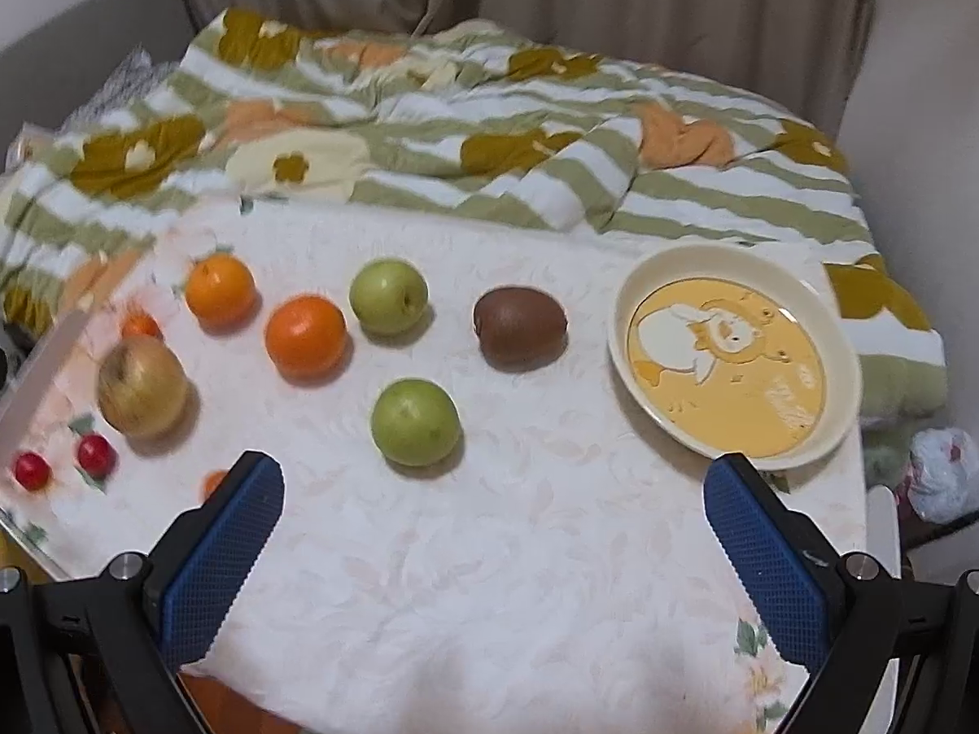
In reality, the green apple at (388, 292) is 0.053 metres wide.
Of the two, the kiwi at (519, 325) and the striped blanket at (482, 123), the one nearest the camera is the kiwi.
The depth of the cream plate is 0.346 metres.
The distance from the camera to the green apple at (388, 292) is 0.331 metres.
